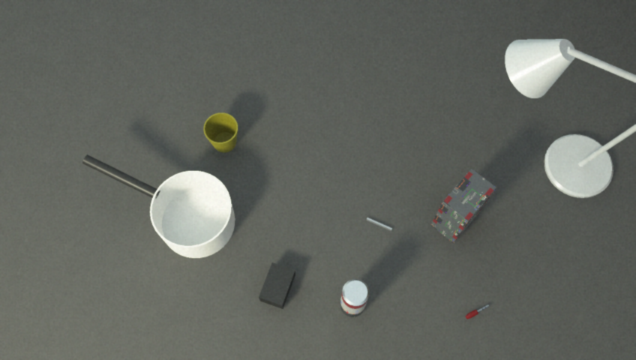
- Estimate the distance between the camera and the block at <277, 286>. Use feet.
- 4.7ft
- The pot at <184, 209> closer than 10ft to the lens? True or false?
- true
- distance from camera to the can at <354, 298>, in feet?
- 4.4ft
